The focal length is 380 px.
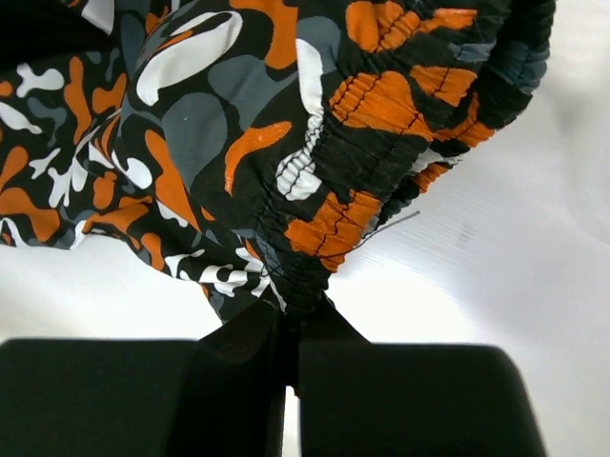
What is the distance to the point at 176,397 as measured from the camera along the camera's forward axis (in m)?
0.03

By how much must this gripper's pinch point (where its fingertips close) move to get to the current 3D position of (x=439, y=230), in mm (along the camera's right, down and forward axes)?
(103, -15, 137)

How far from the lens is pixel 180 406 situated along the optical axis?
0.03m

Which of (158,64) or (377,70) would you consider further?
(158,64)

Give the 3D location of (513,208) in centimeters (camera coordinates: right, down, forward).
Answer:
(14.5, -1.3, 27.1)

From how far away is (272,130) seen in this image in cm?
10.5

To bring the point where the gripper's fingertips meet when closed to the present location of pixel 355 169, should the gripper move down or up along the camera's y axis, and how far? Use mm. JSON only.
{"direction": "up", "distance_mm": 33}

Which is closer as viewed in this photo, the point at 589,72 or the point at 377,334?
the point at 589,72

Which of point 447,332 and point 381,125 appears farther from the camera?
point 447,332

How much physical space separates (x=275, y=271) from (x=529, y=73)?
0.10 metres

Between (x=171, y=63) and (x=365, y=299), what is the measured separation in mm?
240

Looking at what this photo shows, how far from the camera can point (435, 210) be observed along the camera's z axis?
28.1 centimetres

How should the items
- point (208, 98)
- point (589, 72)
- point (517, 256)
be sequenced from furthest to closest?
point (517, 256) > point (589, 72) > point (208, 98)

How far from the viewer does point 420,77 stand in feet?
0.27

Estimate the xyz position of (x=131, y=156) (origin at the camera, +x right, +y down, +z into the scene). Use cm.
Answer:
(-8.0, -3.1, 16.4)

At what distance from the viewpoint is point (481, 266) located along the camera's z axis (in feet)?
0.95

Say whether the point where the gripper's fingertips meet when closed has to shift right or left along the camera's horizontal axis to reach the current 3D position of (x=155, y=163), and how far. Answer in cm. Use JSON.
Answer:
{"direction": "left", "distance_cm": 6.1}

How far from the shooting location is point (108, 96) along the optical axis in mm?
279

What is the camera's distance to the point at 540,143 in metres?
0.25

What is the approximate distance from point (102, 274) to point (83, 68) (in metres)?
0.18

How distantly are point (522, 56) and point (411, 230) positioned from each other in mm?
185

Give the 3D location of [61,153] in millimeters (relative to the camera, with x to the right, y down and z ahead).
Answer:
(-204, -58, 300)

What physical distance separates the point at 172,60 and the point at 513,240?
0.845ft

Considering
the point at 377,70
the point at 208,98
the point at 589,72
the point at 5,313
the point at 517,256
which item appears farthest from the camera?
the point at 5,313

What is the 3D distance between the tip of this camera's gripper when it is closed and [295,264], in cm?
4.8

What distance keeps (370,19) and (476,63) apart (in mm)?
25

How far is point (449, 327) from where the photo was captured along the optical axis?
0.31 m
